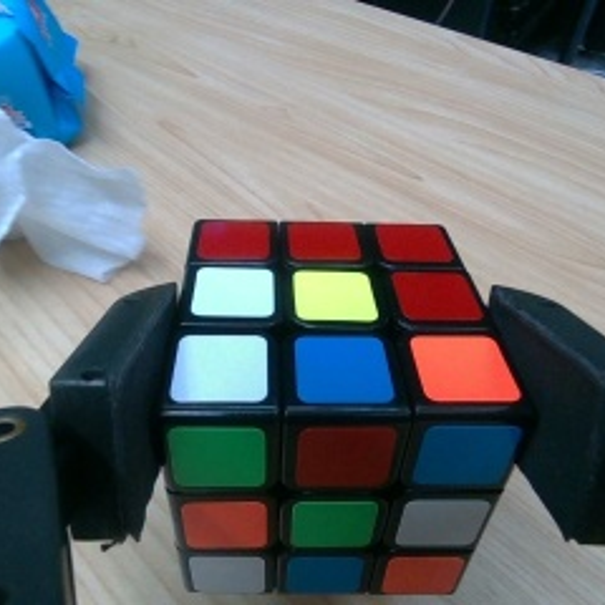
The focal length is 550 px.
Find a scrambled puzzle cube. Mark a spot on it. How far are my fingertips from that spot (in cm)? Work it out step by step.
Where the fingertips would meet: pixel (319, 334), depth ≈ 11.2 cm
Scrambled puzzle cube: pixel (346, 409), depth ≈ 7.0 cm
Forward = object depth - fingertip depth = 7.0 - 11.2 = -4.2 cm
Right of the fingertips ≈ 0.0 cm
Down from the fingertips ≈ 0.7 cm
Total distance = √(forward² + right² + down²) = √((-4.2)² + 0.0² + 0.7²) = 4.3 cm
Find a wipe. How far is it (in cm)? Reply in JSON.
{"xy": [31, 192], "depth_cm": 20.1}
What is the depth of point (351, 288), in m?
0.088
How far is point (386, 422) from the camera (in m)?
0.071
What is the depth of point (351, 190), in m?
0.271
